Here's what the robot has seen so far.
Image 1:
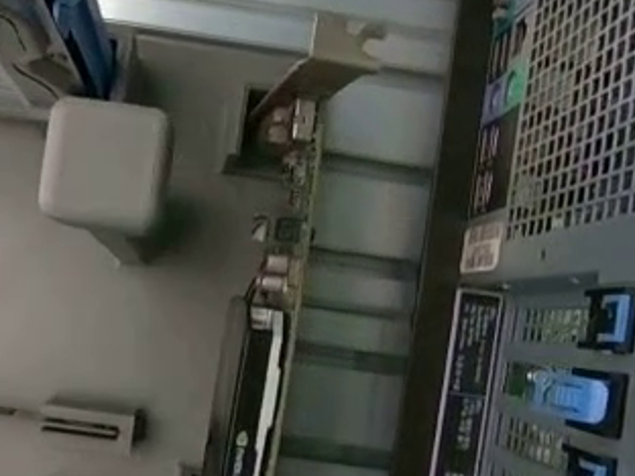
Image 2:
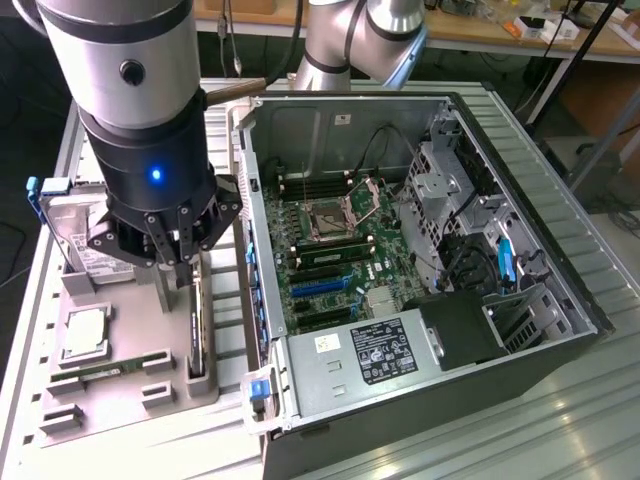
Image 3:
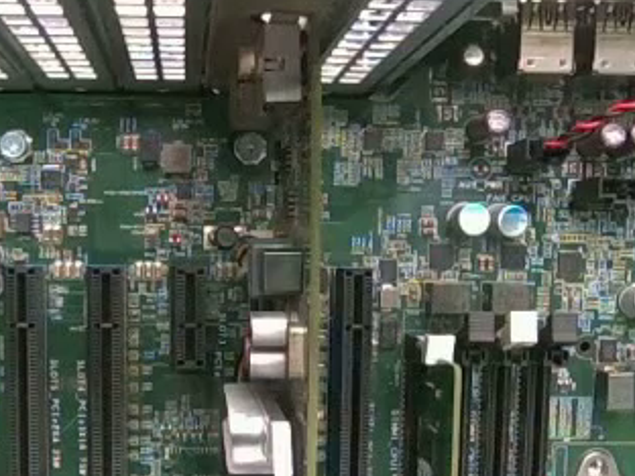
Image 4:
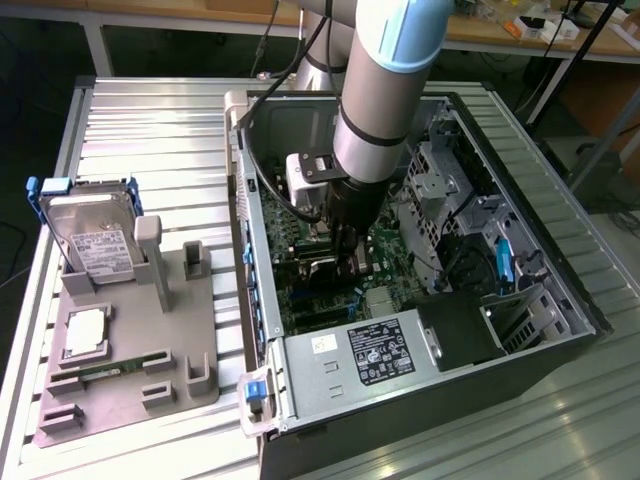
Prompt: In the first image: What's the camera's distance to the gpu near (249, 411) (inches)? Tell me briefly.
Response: Somewhere near 9.8 inches.

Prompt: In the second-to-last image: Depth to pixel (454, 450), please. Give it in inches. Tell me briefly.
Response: Around 7.1 inches.

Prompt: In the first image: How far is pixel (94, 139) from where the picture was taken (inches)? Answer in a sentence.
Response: The depth is 7.2 inches.

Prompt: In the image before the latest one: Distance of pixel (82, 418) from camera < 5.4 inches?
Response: No

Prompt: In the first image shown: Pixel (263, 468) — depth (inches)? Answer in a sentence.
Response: It's about 9.8 inches away.

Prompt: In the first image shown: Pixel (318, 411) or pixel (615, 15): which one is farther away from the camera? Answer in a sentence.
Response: That would be pixel (318, 411).

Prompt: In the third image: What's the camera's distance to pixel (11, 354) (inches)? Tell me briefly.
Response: About 7.6 inches from the camera.

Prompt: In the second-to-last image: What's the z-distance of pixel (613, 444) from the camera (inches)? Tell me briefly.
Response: Around 8.6 inches.

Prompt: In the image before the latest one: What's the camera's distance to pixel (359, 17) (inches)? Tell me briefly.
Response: Close to 5.6 inches.

